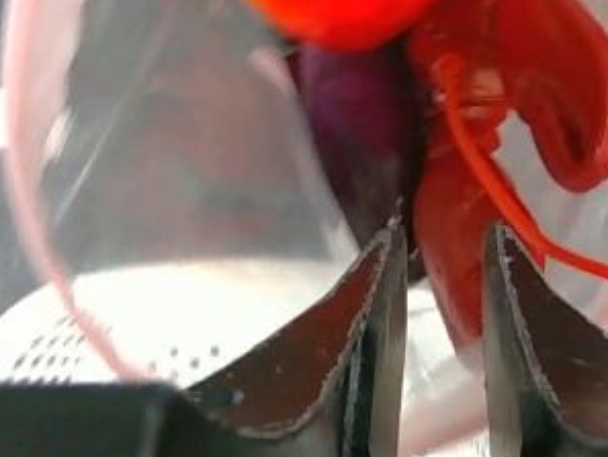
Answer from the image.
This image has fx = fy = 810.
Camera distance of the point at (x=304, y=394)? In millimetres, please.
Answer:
80 mm
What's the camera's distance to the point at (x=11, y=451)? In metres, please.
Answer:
0.04 m
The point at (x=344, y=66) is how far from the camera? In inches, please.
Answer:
10 in
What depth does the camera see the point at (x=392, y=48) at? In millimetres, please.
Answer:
249 mm
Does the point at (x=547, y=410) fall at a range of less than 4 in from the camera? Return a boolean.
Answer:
True
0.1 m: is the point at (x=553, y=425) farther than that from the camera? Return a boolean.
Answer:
False
